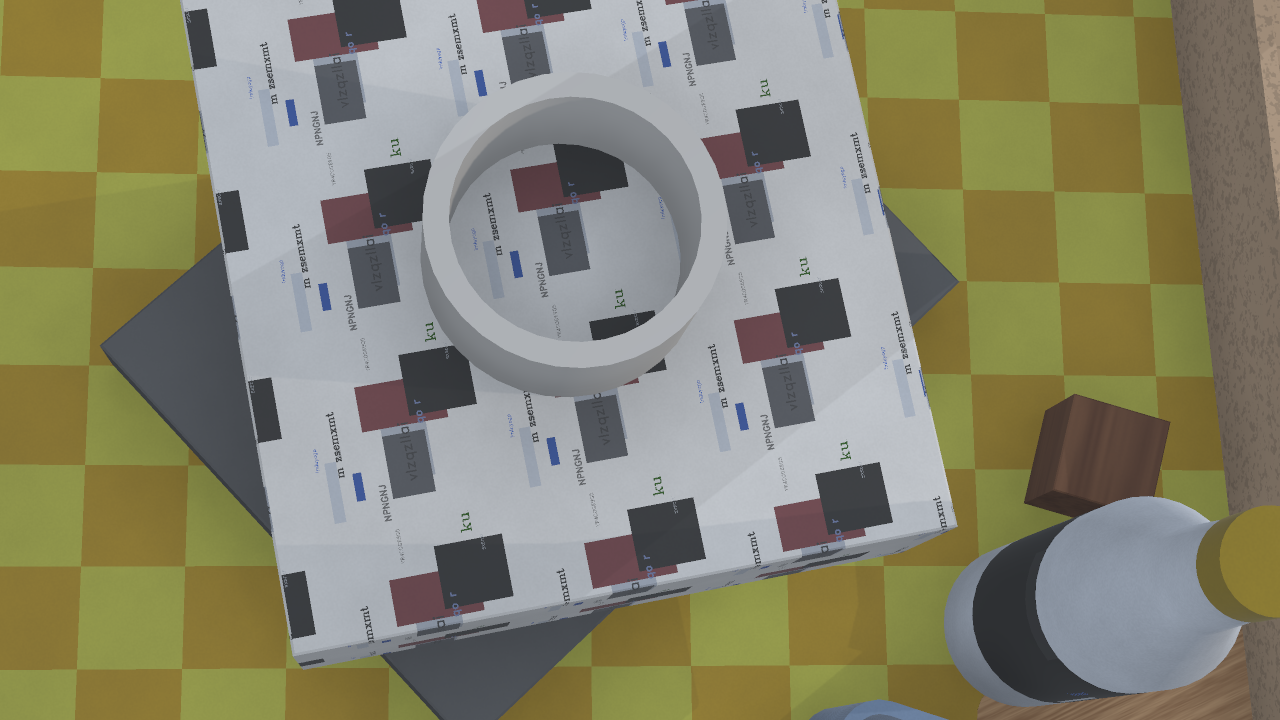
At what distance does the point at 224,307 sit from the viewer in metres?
0.741

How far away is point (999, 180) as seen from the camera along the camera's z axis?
820mm

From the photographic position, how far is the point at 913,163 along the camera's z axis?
32.20 inches

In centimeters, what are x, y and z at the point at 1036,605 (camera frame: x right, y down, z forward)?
(12.6, 7.8, 67.0)

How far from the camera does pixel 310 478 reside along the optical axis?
655mm

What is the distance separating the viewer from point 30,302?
768mm

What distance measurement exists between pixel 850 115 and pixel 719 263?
0.313 feet

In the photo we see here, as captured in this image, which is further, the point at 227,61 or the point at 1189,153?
the point at 1189,153

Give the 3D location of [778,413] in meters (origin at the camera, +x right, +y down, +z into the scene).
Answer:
(0.044, 0.017, 0.676)

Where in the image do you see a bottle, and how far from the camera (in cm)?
[1113,602], 62.5 cm

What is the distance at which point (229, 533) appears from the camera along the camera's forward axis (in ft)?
2.494

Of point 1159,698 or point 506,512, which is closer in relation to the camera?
point 506,512

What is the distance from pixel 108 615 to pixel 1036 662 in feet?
1.065

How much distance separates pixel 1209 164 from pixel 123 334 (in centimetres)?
41.2

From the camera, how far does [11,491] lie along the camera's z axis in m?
0.754

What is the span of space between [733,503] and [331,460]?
12.7cm

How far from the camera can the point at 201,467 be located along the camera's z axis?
2.505ft

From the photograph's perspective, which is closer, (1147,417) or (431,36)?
(431,36)
